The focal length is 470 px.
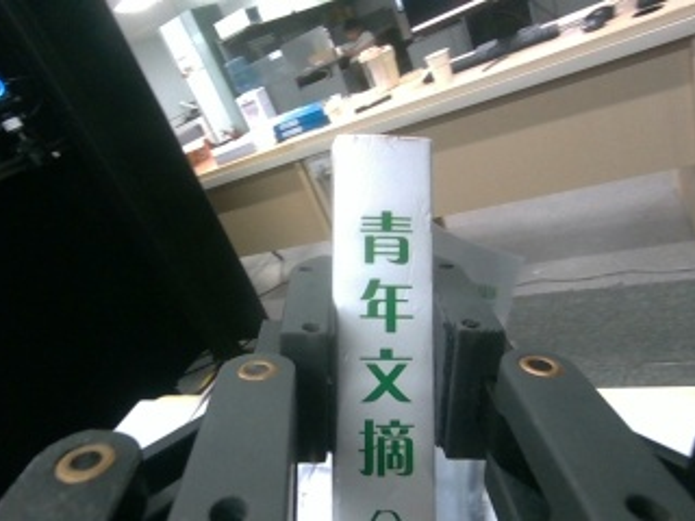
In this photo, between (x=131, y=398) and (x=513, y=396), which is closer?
(x=513, y=396)

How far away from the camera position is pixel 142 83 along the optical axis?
133.3 cm

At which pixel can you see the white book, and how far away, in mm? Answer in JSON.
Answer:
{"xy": [381, 196], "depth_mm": 92}

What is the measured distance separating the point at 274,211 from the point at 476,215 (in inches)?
38.27

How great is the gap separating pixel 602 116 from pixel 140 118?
131.6 centimetres

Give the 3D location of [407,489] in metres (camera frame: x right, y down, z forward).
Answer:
(0.011, 0.042, 0.088)

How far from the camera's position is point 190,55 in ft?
13.281

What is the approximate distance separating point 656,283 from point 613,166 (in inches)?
15.11

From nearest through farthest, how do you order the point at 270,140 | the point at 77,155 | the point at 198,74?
the point at 77,155
the point at 270,140
the point at 198,74

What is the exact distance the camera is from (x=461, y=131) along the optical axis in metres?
1.448

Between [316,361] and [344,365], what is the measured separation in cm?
1.1

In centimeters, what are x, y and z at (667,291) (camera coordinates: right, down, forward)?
(92.8, 9.2, 139.7)

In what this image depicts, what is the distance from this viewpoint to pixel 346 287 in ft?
0.295

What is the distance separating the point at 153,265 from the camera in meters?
1.622

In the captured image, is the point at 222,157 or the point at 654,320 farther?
the point at 222,157

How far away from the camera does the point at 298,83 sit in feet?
14.054

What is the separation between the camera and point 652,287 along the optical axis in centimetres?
143.8

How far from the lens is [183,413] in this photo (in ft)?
2.104
